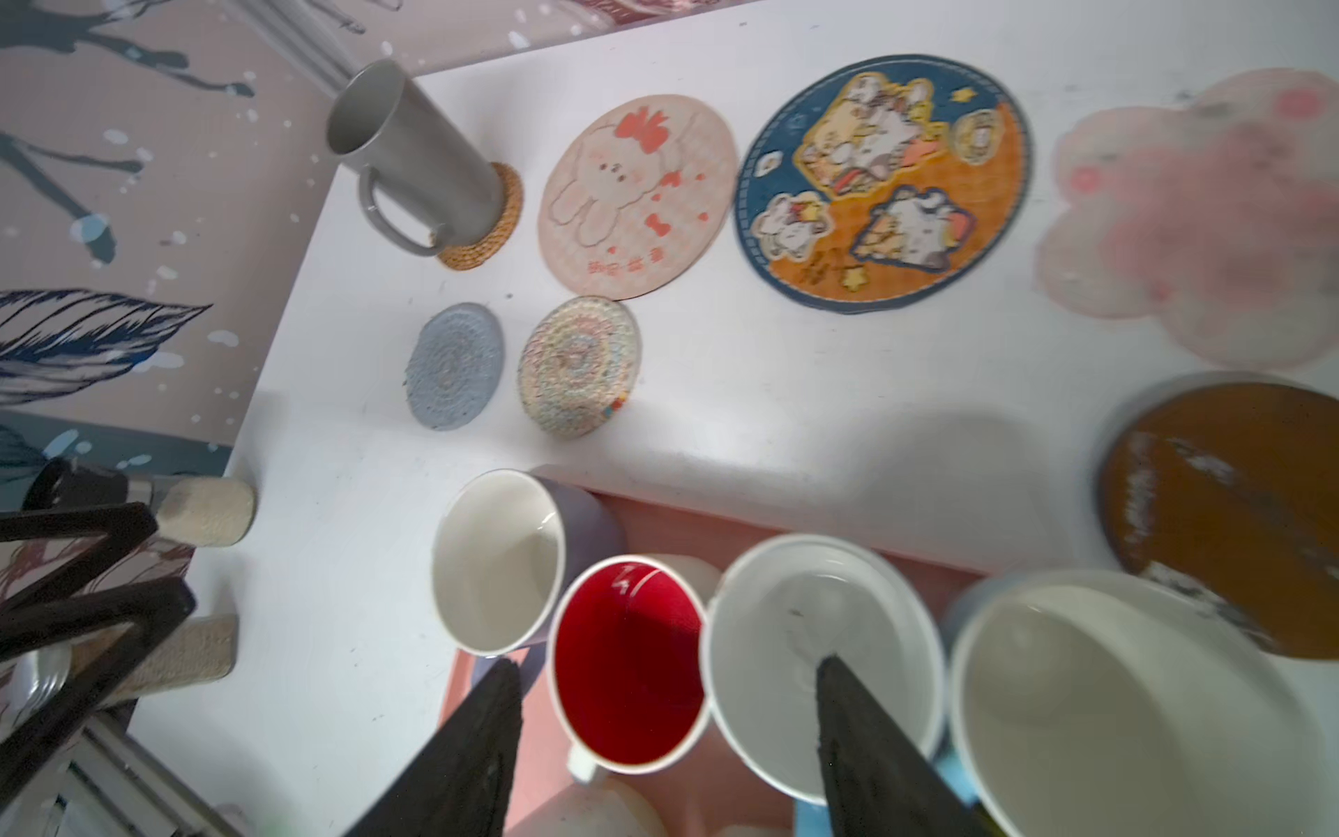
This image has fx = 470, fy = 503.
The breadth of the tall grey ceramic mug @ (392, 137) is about 94 millimetres.
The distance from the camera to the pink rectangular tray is 259 millimetres.
